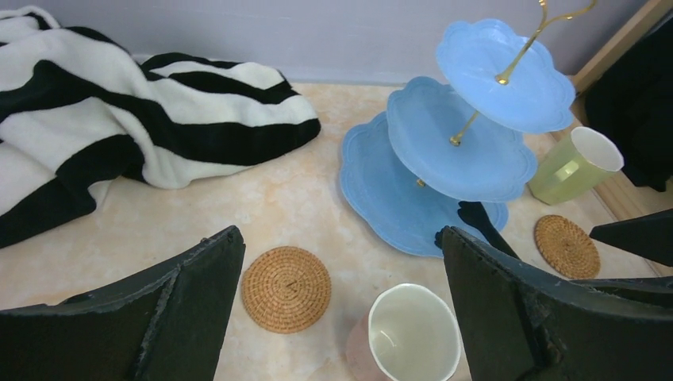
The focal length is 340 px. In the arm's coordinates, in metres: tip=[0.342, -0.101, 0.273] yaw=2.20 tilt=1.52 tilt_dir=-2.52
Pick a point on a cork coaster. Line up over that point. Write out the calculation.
Cork coaster: pixel (286, 293)
Where the gripper would land: (288, 358)
Gap right in the image ~ -0.009 m
Gap up in the image ~ 0.064 m
Image right, in the arm's axes = (cos(yaw), sin(yaw)) = (cos(2.20), sin(2.20)) = (-0.589, 0.808)
Image up, in the arm's axes = (-sin(yaw), cos(yaw)) = (-0.808, -0.589)
Move = gap right * image right + gap up * image up = -0.009 * (-0.589, 0.808) + 0.064 * (-0.808, -0.589) = (-0.046, -0.045) m
Goal = tip + move = (0.342, -0.101) + (-0.046, -0.045) = (0.296, -0.146) m
Distance to move = sqrt((-0.046)**2 + (-0.045)**2) = 0.064 m
Lined up before the move (within 0.02 m)? 0.064 >= 0.02, so no
